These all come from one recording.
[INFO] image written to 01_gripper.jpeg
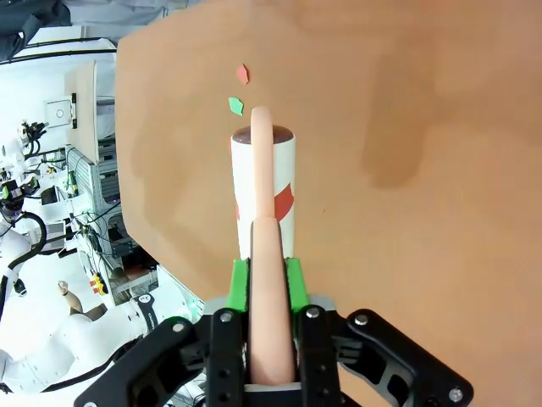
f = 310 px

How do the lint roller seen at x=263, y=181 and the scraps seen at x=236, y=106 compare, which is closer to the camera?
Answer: lint roller
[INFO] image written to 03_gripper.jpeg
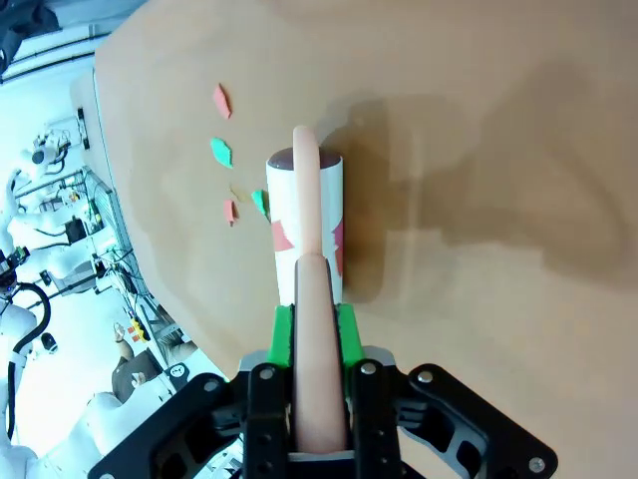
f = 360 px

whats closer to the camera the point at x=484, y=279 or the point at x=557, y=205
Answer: point at x=557, y=205
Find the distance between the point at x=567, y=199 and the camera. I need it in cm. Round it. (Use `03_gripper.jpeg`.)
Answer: 13
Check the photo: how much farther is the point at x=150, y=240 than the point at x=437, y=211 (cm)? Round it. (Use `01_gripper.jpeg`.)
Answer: 51
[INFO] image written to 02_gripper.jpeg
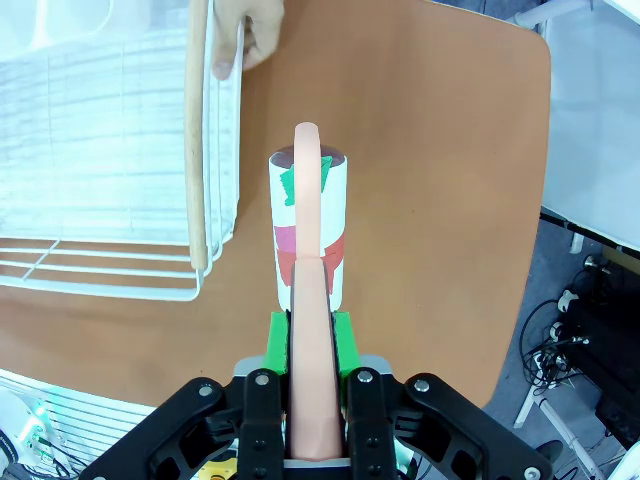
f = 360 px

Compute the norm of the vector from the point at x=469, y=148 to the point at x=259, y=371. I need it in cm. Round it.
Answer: 41
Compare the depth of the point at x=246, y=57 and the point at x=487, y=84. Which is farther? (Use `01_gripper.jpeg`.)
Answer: point at x=246, y=57
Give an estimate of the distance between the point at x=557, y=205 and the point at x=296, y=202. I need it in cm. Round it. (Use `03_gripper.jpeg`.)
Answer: 12
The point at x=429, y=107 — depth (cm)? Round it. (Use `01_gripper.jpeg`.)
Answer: 26
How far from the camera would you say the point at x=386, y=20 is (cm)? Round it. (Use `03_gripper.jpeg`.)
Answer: 16
